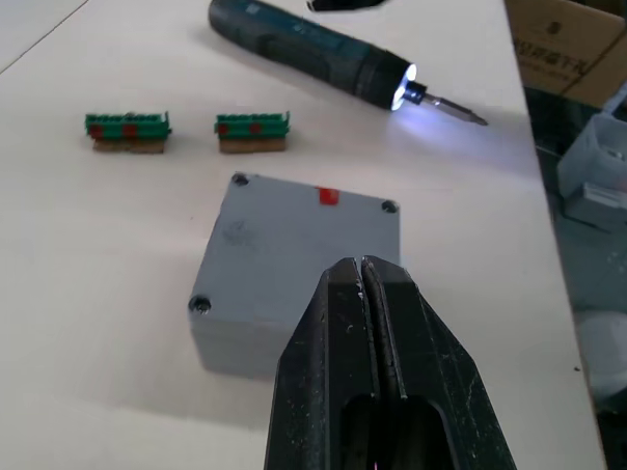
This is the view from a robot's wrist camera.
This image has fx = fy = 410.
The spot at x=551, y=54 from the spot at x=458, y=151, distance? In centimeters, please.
About 109.4 centimeters

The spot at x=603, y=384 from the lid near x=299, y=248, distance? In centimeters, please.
About 32.6 centimeters

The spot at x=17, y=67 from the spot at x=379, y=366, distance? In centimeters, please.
About 34.9 centimeters

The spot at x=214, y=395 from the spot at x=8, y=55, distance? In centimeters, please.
About 29.6 centimeters

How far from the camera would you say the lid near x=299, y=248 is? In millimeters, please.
About 166 millimeters

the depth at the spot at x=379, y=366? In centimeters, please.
About 6.5 centimeters

